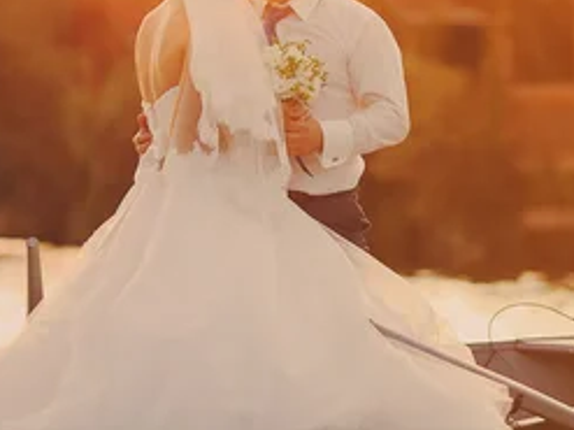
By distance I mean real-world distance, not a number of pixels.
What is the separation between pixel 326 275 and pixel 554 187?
34682 mm

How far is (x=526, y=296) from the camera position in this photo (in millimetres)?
34529

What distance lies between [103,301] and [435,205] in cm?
3471

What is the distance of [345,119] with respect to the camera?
1222cm

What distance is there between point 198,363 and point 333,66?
1.60 m

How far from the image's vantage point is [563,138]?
178 ft

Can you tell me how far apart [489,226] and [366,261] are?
33.6 m

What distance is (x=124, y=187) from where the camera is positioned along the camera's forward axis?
5300 cm

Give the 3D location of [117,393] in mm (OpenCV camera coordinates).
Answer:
(-577, 608, 11228)

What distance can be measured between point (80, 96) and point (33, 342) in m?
44.8

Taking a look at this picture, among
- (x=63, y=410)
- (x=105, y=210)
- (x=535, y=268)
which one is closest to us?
(x=63, y=410)

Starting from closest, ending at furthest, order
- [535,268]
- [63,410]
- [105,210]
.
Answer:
[63,410] → [535,268] → [105,210]

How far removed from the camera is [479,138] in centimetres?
4621

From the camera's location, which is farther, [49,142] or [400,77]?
[49,142]

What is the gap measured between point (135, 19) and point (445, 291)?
975 inches

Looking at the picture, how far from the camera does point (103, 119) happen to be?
5451cm

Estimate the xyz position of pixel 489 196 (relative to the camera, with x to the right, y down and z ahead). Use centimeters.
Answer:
(281, -26, 4589)

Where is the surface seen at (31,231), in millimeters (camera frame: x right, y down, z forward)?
(-4551, 290, 58836)

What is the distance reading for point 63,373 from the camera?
1148 cm

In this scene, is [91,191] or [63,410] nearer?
[63,410]

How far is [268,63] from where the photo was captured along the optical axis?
1173 cm

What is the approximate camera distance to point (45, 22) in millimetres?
61126

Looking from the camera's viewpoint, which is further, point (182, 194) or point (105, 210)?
point (105, 210)
